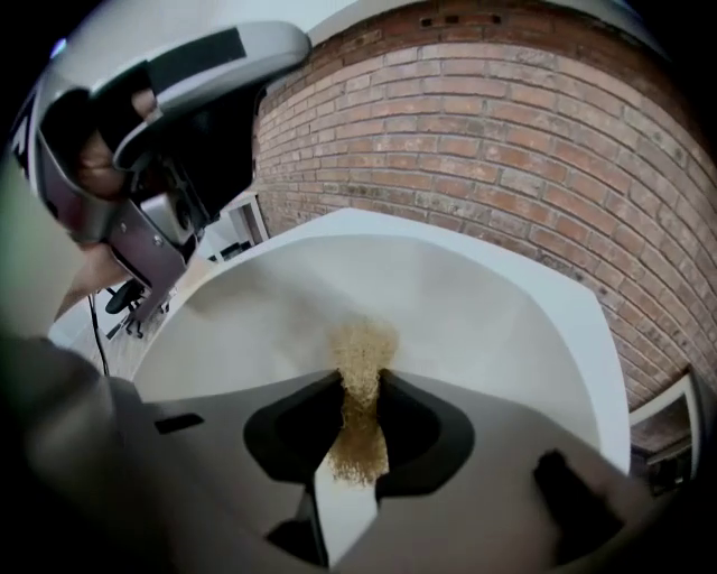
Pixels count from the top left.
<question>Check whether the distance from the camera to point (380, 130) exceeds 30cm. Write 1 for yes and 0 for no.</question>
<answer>1</answer>
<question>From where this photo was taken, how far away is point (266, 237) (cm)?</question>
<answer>167.6cm</answer>
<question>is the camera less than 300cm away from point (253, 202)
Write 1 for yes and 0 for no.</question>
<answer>1</answer>
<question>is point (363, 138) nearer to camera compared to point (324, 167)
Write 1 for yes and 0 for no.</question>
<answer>1</answer>
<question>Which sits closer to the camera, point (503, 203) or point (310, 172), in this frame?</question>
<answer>point (503, 203)</answer>
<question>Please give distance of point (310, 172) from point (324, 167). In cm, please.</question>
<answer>12.0cm</answer>
